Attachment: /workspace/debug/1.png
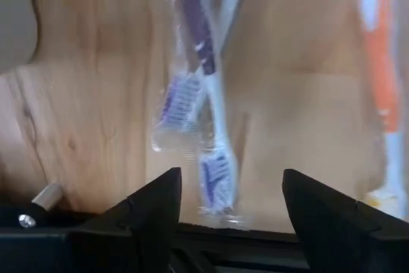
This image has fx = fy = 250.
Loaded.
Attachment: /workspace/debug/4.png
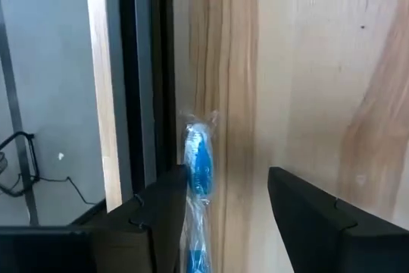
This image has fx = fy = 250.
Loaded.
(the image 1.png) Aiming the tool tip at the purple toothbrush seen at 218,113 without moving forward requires 0 inches to the left and 1 inch up.
